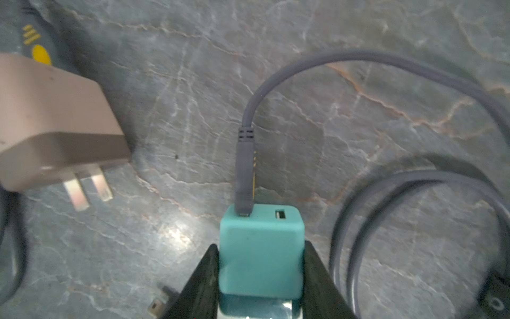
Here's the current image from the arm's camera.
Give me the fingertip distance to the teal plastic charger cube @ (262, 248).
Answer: From the end effector fingertips to the teal plastic charger cube @ (262, 248) it is 19 millimetres.
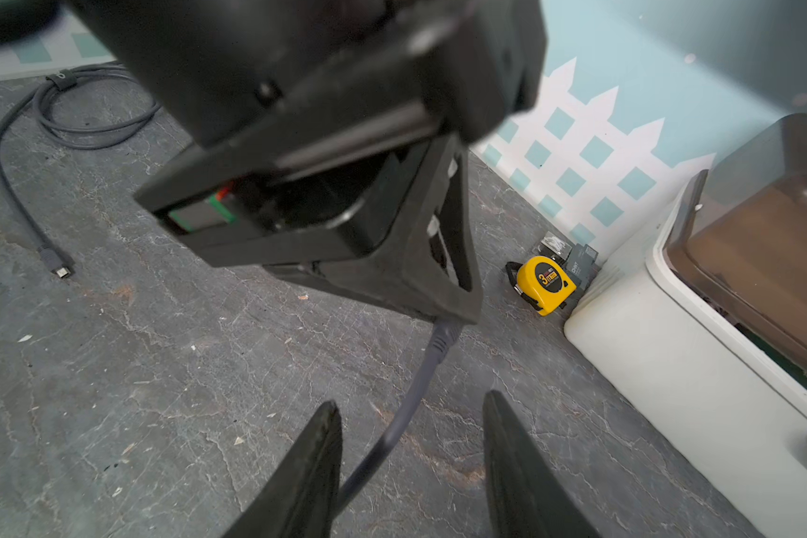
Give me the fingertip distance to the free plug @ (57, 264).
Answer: From the end effector fingertips to the free plug @ (57, 264) it is 320 millimetres.
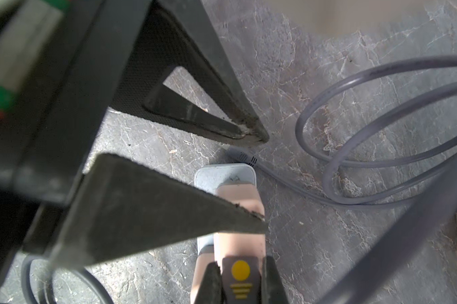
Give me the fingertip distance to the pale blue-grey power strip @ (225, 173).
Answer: From the end effector fingertips to the pale blue-grey power strip @ (225, 173) it is 73 millimetres.
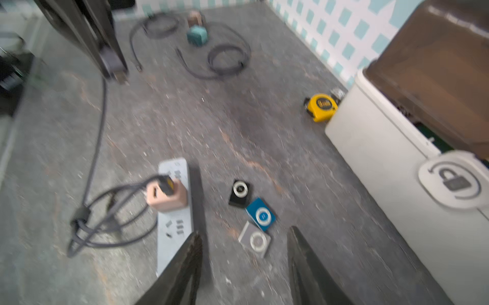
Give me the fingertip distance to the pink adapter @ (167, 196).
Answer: From the end effector fingertips to the pink adapter @ (167, 196) it is 142 millimetres.
